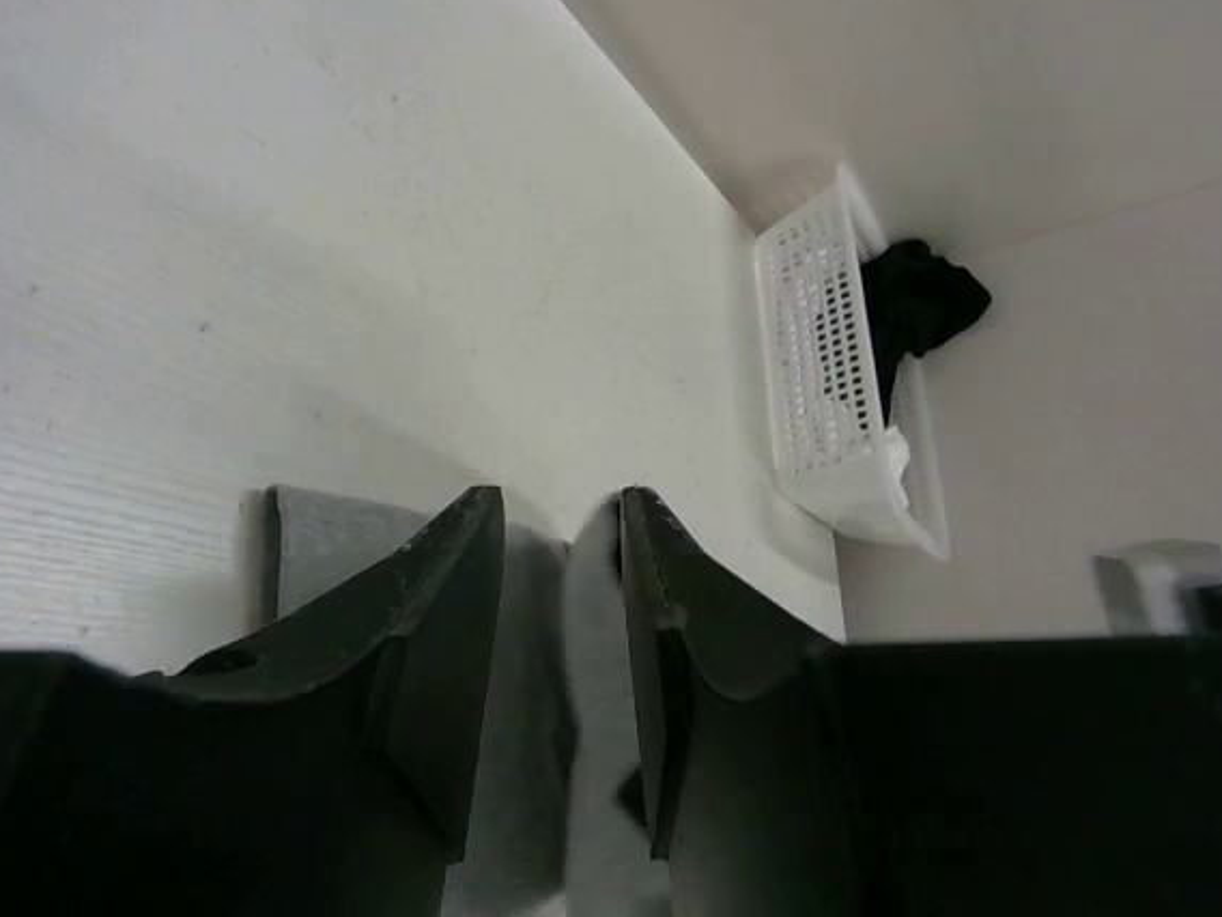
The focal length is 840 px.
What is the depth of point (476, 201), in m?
0.45
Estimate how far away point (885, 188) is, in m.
0.84
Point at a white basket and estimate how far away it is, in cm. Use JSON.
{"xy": [818, 345], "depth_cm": 75.2}
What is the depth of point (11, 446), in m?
0.23
